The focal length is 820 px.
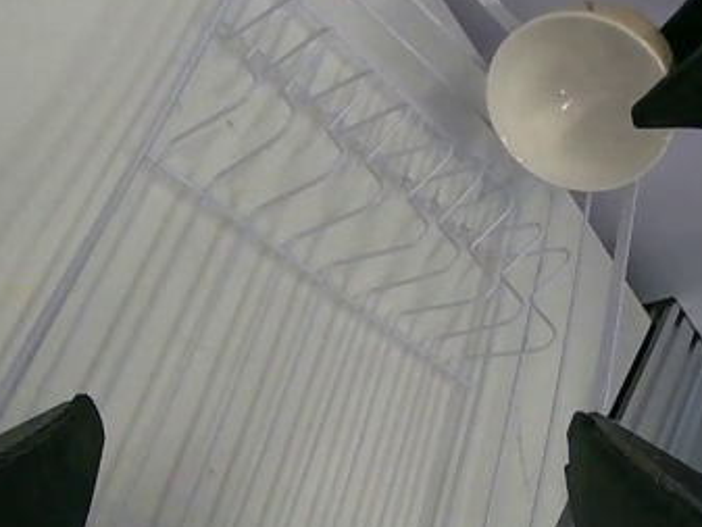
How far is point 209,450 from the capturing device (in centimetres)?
43.6

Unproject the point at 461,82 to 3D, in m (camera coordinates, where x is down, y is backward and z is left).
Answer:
(-0.146, -0.671, -0.090)

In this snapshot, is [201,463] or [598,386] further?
[598,386]

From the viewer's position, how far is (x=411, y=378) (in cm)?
54.4

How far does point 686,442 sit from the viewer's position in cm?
74.3

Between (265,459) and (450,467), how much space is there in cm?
15.0

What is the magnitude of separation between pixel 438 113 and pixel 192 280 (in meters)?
0.27

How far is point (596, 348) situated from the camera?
0.69m

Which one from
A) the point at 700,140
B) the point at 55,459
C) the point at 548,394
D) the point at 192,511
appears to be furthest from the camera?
the point at 700,140

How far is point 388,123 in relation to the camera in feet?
1.97

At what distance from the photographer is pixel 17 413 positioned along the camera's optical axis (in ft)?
1.24

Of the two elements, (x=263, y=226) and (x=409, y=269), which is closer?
(x=263, y=226)

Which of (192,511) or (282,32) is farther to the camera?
(282,32)

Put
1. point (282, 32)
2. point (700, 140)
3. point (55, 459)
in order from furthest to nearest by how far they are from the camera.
1. point (700, 140)
2. point (282, 32)
3. point (55, 459)

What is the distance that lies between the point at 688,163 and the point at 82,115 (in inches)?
19.91

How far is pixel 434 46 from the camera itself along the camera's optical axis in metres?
0.66

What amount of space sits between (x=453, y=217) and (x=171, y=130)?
0.23 m

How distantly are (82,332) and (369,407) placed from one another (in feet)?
0.62

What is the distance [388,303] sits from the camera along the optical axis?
0.55m

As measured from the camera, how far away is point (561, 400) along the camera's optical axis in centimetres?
64.1

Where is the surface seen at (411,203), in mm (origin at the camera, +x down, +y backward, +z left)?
(-43, -591, -44)

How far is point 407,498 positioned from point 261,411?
121 millimetres

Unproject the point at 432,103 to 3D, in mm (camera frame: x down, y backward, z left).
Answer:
(-123, -640, -63)
